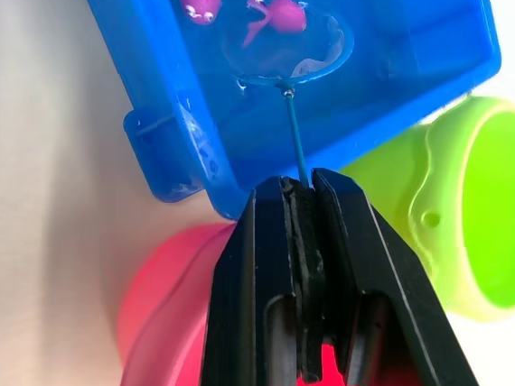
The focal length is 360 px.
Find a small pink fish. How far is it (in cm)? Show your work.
Position in the image: (285, 16)
Edges: (256, 9), (305, 14)
Span in the image = √((305 − 256)² + (14 − 9)²) = 49 px
True span ≈ 2.7 cm
Distance from the camera = focal length × true span / span in the image = 360 × 2.7 / 49 = 19.8 cm
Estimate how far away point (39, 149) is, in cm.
16.2
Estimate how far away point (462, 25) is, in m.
0.23
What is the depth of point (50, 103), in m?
0.16
